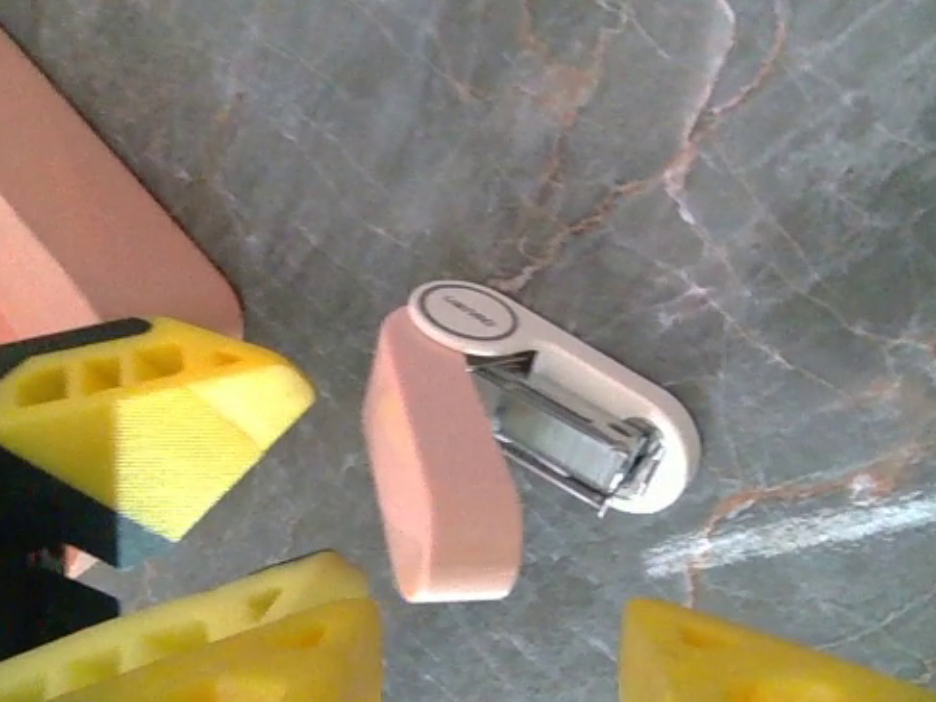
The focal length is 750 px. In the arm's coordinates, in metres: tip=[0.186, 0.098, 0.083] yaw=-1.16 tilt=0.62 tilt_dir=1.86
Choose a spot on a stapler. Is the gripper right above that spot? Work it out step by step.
Stapler: at (531, 426)
Going straight down, the gripper lands at: (713, 419)
Offset right in the picture ≈ -0.031 m
Offset up in the picture ≈ -0.004 m
Picture right, in the arm's axes = (cos(yaw), sin(yaw)) = (cos(-1.16), sin(-1.16)) = (0.399, -0.917)
Picture up, in the arm's axes = (-sin(yaw), cos(yaw)) = (0.917, 0.399)
Move = offset right × picture right + offset up × picture up = -0.031 × (0.399, -0.917) + (-0.004) × (0.917, 0.399) = (-0.016, 0.027) m
Target = tip + move = (0.186, 0.098) + (-0.016, 0.027) = (0.170, 0.125) m
Distance to move = √((-0.016)² + 0.027²) = 0.031 m
Lined up (within 0.02 m)? 0.031 ≥ 0.02, so no
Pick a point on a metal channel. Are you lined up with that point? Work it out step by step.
Metal channel: at (579, 439)
Going straight down, the gripper lands at: (713, 419)
Offset right in the picture ≈ -0.020 m
Offset up in the picture ≈ -0.004 m
Picture right, in the arm's axes = (cos(yaw), sin(yaw)) = (cos(-1.16), sin(-1.16)) = (0.399, -0.917)
Picture up, in the arm's axes = (-sin(yaw), cos(yaw)) = (0.917, 0.399)
Move = offset right × picture right + offset up × picture up = -0.020 × (0.399, -0.917) + (-0.004) × (0.917, 0.399) = (-0.012, 0.017) m
Target = tip + move = (0.186, 0.098) + (-0.012, 0.017) = (0.174, 0.115) m
Distance to move = √((-0.012)² + 0.017²) = 0.021 m
Lined up (within 0.02 m)? 0.021 ≥ 0.02, so no
